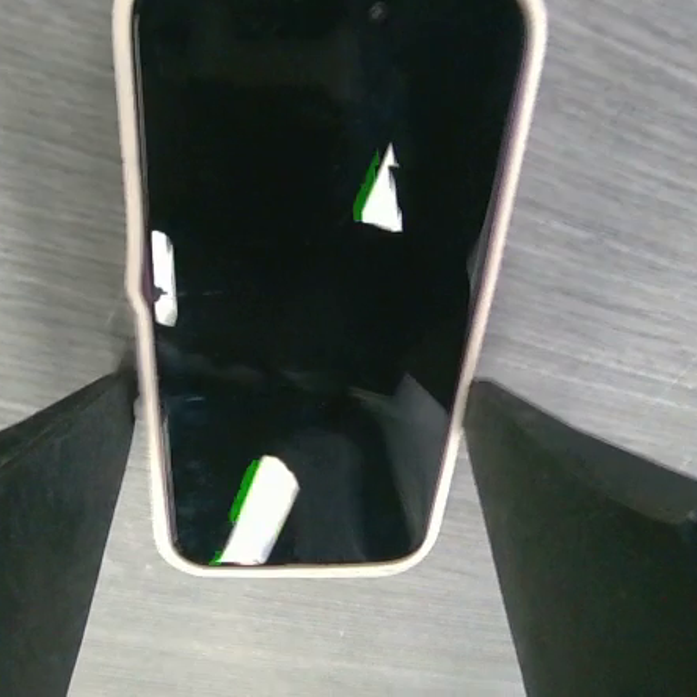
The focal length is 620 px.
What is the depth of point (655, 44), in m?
0.122
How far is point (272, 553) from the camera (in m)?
0.168
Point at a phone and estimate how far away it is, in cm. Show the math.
Position in the image: (327, 258)
Edges: (126, 261), (499, 261)
Size in the image = 499 - 126 = 373 px
Actual size: about 8.0 cm
Depth = focal length * actual size / size in the image = 620 * 8.0 / 373 = 13.3 cm
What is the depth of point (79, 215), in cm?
12.9
